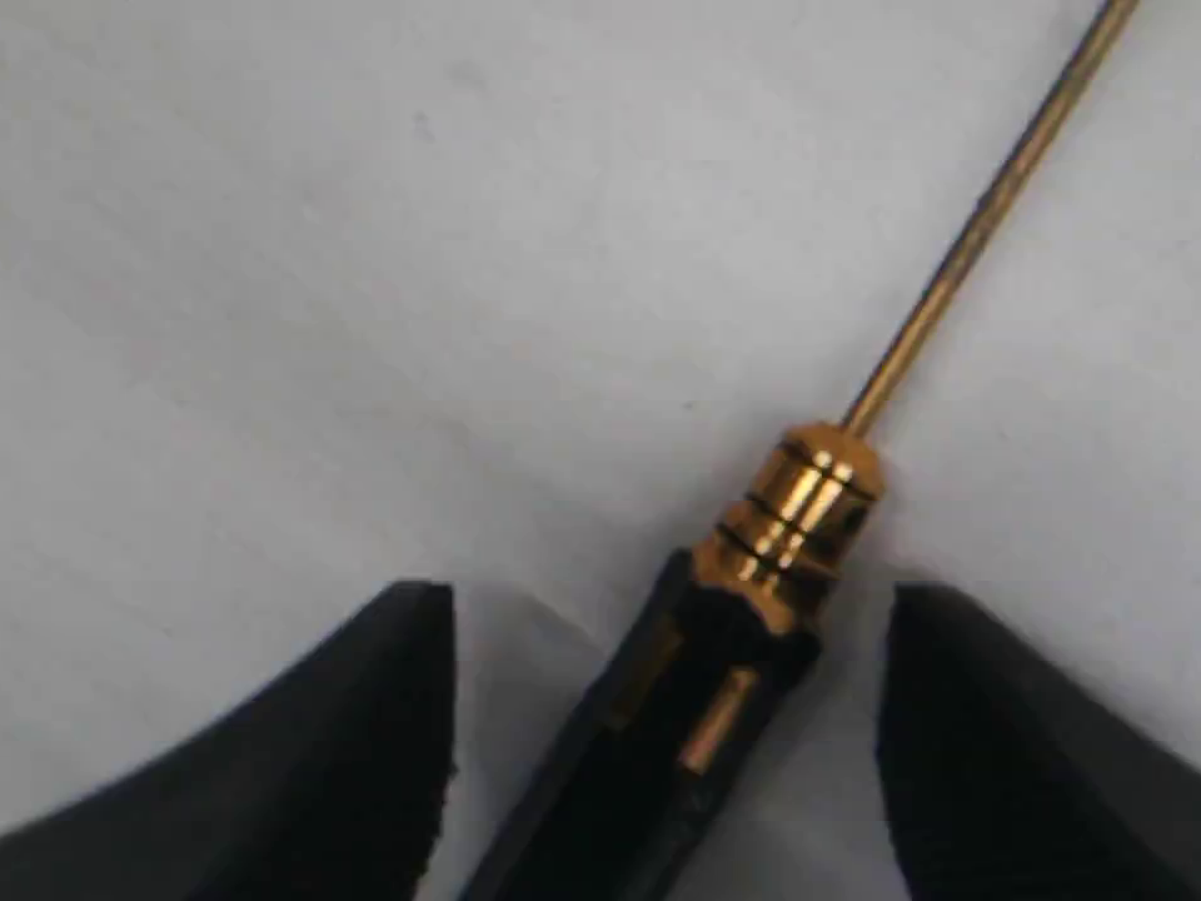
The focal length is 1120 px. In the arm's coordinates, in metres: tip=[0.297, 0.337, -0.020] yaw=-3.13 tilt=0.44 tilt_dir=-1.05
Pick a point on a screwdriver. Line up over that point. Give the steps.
Screwdriver: pixel (782, 527)
Spot straight below the gripper: (673, 668)
Offset right in the image ≈ 0.012 m
Offset up in the image ≈ 0.016 m
Image right, in the arm's axes = (cos(yaw), sin(yaw)) = (cos(-3.13), sin(-3.13)) = (-1.000, -0.012)
Image up, in the arm's axes = (-sin(yaw), cos(yaw)) = (0.012, -1.000)
Move = offset right * image right + offset up * image up = 0.012 * (-1.000, -0.012) + 0.016 * (0.012, -1.000) = (-0.012, -0.016) m
Target = tip + move = (0.297, 0.337) + (-0.012, -0.016) = (0.285, 0.321) m
Distance to move = sqrt((-0.012)^2 + (-0.016)^2) = 0.02000 m
Lined up already (within 0.02 m)? 0.02000 >= 0.02, so no
